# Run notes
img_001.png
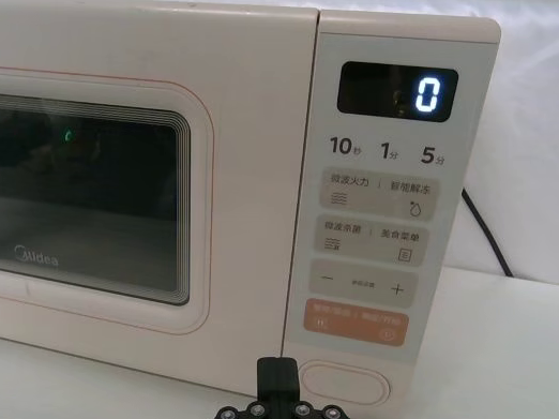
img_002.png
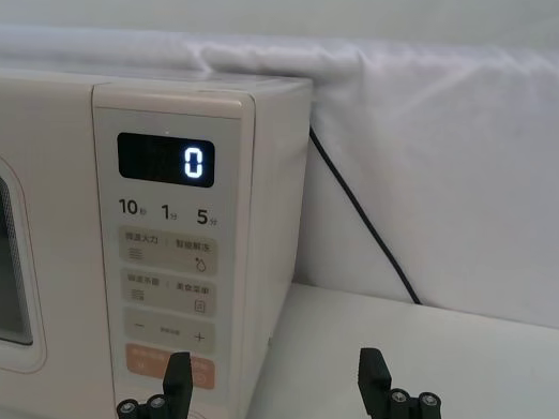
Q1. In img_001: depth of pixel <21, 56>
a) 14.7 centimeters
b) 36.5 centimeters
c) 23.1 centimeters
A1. c) 23.1 centimeters

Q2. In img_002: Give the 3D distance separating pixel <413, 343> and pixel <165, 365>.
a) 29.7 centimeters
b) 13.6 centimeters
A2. a) 29.7 centimeters

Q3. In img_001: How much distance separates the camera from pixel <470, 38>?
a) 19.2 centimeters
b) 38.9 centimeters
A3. a) 19.2 centimeters

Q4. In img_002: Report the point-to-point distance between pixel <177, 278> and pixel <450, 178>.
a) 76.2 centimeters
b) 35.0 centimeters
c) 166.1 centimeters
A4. b) 35.0 centimeters

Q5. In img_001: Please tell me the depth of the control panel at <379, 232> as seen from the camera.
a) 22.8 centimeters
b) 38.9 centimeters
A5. a) 22.8 centimeters

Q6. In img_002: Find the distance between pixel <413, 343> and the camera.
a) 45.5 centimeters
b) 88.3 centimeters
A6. a) 45.5 centimeters

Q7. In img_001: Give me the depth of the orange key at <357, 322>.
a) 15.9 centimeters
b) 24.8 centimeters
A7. b) 24.8 centimeters

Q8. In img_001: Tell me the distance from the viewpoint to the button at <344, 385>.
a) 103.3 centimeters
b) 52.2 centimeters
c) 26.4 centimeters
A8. c) 26.4 centimeters

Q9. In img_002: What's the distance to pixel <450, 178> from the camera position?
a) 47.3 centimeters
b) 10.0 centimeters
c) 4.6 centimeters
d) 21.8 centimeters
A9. a) 47.3 centimeters

